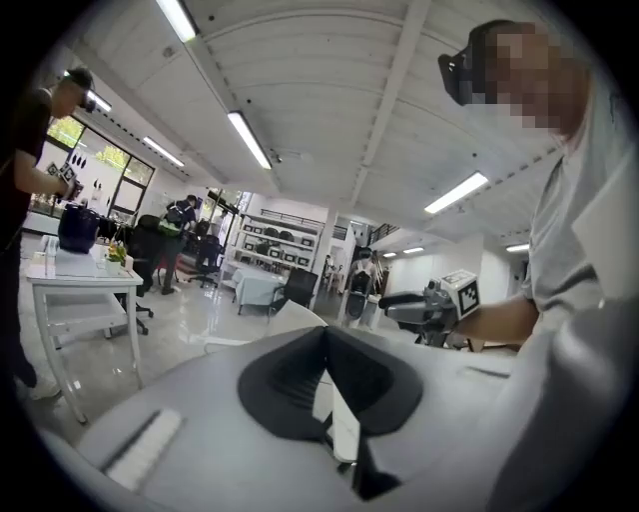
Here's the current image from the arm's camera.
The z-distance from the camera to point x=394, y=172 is 2.2 m.
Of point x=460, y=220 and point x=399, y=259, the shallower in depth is point x=460, y=220.
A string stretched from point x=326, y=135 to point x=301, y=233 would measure 2.2 m.
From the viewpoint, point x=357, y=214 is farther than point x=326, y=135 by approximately 1.8 m.
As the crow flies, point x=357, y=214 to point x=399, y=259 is 2.9 m.
